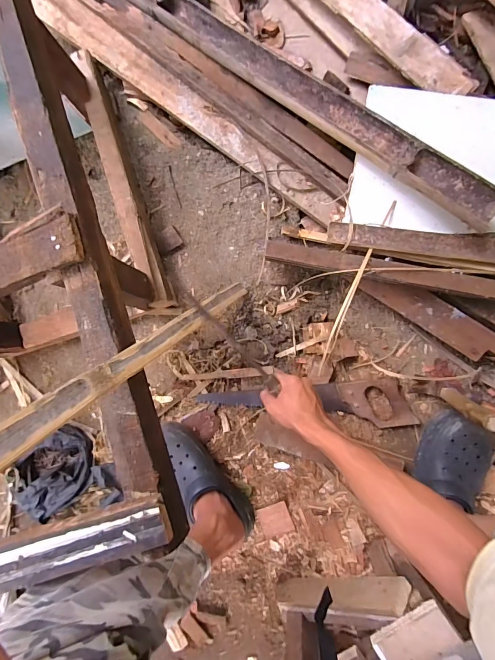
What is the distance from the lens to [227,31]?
0.69m

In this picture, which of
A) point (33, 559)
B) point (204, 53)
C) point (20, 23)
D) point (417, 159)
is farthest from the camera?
point (204, 53)

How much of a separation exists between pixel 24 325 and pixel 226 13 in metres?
0.80

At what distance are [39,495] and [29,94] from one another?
73.6cm

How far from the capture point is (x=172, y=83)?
74.0cm

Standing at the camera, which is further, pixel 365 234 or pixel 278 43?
pixel 278 43

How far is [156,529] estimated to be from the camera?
1.320 ft

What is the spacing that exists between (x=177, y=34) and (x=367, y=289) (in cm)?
61.9

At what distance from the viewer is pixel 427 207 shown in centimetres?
64.5

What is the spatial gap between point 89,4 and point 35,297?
632 millimetres

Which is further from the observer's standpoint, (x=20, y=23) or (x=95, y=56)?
(x=95, y=56)

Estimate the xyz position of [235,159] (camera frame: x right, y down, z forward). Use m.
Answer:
(-0.024, -0.350, 0.732)

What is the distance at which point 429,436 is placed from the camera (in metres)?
0.68

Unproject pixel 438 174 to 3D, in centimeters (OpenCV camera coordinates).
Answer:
(32.1, -26.3, 60.6)

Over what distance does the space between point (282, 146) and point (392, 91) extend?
0.680 ft

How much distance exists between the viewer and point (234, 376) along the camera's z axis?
0.76 meters

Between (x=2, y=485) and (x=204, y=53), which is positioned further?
(x=2, y=485)

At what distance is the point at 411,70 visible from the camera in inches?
24.69

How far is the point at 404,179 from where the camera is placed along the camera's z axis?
59.6 centimetres

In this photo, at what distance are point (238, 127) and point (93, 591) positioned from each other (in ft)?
2.60

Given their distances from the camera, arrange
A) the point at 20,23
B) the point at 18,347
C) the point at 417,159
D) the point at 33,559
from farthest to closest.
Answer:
the point at 18,347 → the point at 417,159 → the point at 20,23 → the point at 33,559

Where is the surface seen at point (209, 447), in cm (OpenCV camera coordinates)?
(-8.2, 25.2, 77.9)

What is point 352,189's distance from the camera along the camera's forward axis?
0.67m
